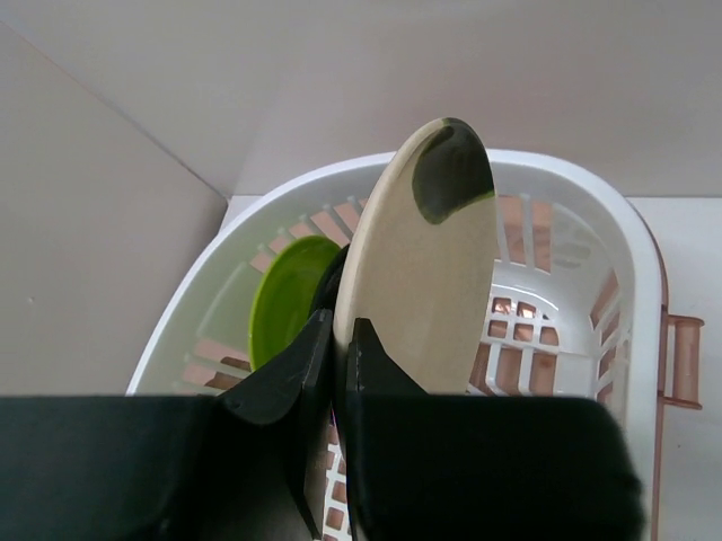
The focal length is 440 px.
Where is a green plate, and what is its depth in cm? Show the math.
Position in the image: (287, 290)
Opposite edges: (251, 367), (314, 236)
Size in pixels = √((314 − 251)² + (367 − 236)²) = 145 px
True size ≈ 11.7 cm
Distance from the camera = focal length × true size / size in pixels = 440 × 11.7 / 145 = 35.5 cm
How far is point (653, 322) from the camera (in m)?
0.209
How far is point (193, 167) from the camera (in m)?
0.564
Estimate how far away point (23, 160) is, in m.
0.407
